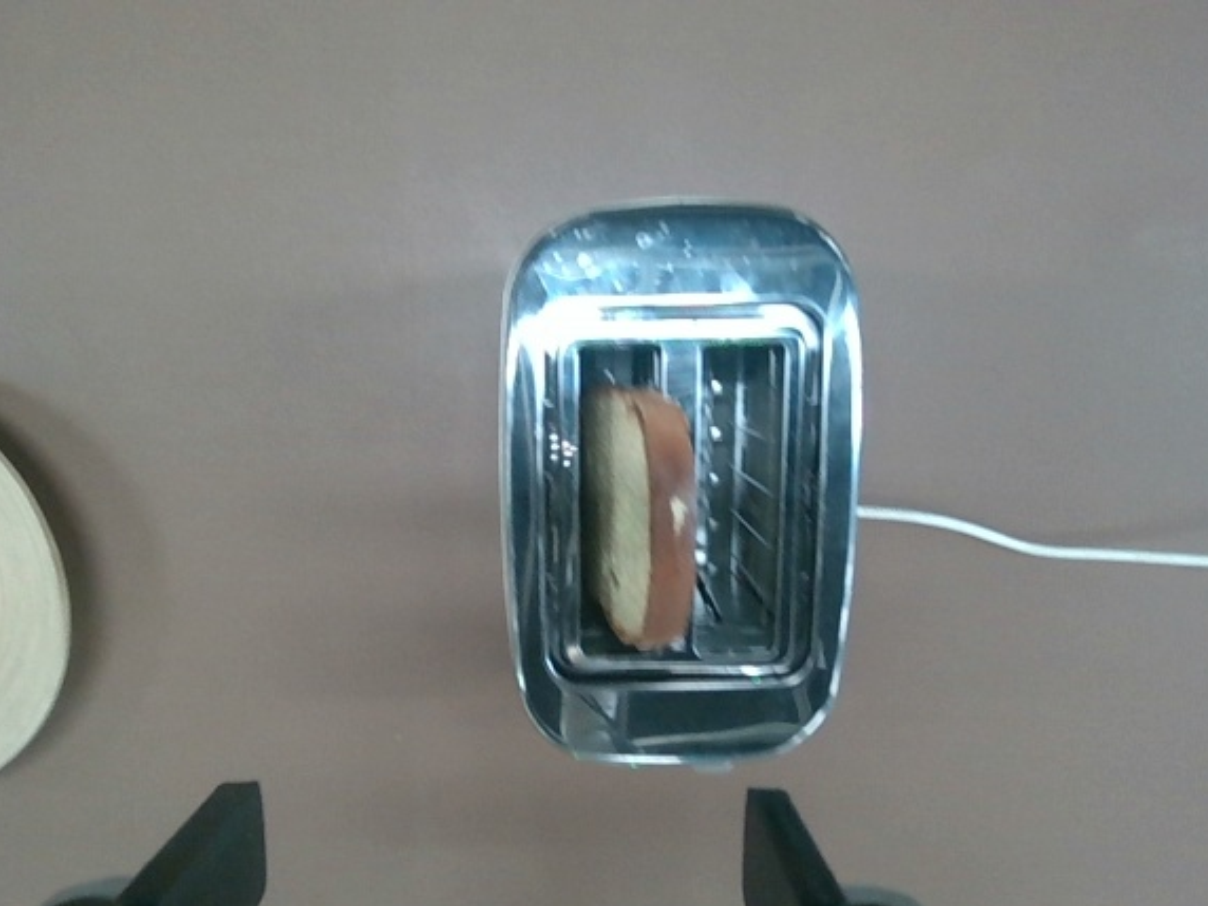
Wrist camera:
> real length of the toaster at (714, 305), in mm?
approximately 248 millimeters
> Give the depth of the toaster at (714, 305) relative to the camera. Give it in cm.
approximately 34.0 centimeters
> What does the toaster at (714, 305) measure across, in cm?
approximately 15.5 centimeters
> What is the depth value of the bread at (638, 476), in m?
approximately 0.315 meters
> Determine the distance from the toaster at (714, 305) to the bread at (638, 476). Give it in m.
approximately 0.084 meters
